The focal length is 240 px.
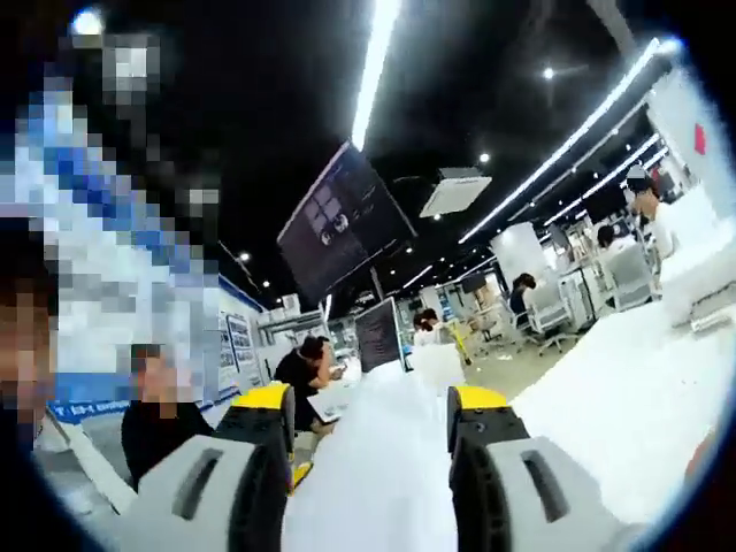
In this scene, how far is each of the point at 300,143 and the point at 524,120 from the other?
2.819m

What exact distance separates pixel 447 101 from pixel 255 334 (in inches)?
184.51

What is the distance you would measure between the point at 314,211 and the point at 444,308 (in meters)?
5.038

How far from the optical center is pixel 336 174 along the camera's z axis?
2.293ft

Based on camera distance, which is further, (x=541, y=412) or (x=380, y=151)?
(x=380, y=151)

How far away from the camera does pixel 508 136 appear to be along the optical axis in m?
2.490

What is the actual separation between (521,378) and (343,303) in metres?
3.999

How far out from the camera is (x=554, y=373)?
0.523 metres

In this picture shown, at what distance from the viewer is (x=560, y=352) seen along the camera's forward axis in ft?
7.242

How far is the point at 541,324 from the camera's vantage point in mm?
2428

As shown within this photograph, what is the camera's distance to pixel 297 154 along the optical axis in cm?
215.1

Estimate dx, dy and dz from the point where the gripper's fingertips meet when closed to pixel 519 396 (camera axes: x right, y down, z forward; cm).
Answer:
(40.3, 26.8, 38.8)

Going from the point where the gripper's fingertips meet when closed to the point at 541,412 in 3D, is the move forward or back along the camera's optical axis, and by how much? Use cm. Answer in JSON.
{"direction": "forward", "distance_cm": 25.2}

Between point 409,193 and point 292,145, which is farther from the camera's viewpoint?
point 409,193

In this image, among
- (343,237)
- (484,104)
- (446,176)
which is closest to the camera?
(343,237)

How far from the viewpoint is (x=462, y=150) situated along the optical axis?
271.1 cm

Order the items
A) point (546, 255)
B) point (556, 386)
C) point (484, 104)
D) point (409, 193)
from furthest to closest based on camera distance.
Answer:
point (546, 255) → point (409, 193) → point (484, 104) → point (556, 386)

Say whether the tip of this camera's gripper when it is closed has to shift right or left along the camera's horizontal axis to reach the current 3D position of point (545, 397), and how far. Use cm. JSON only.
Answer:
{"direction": "right", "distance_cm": 43.0}

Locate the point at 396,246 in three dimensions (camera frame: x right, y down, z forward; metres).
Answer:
(0.075, -0.088, 0.657)

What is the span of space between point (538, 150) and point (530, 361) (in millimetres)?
3232

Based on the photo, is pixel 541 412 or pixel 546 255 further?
pixel 546 255

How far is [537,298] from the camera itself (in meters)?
2.497

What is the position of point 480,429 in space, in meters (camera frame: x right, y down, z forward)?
(0.038, 0.052, 0.065)

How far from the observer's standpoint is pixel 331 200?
0.748 metres

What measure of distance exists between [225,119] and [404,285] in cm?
494.2

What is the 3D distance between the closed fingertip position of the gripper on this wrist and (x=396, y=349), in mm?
547

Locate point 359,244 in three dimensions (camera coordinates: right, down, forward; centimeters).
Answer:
(-2.9, -10.6, 73.7)
